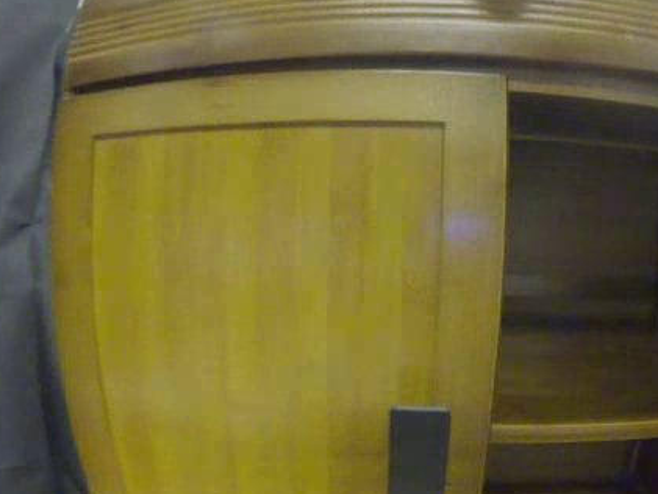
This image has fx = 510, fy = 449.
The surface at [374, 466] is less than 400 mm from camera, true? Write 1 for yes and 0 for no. 1
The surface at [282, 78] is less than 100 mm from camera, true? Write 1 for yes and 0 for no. 0
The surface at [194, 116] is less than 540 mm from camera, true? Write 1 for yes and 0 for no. 1
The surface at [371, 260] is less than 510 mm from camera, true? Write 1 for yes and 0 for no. 1
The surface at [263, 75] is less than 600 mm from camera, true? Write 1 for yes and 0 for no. 1
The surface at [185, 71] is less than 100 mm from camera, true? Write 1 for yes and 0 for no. 0
